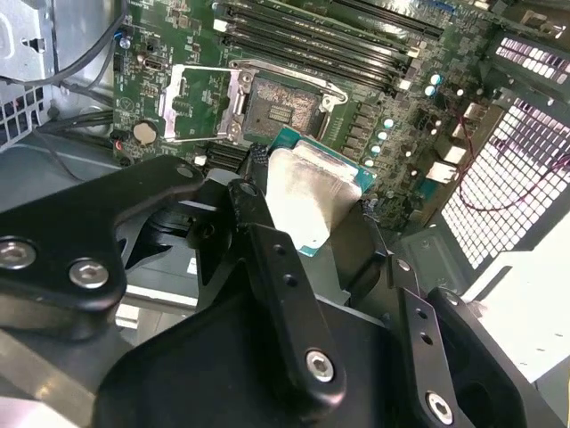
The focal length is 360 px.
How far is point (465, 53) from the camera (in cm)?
27.8
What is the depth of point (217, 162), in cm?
33.6
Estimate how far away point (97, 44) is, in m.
0.243
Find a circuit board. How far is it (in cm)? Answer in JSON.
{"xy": [390, 80], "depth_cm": 28.6}
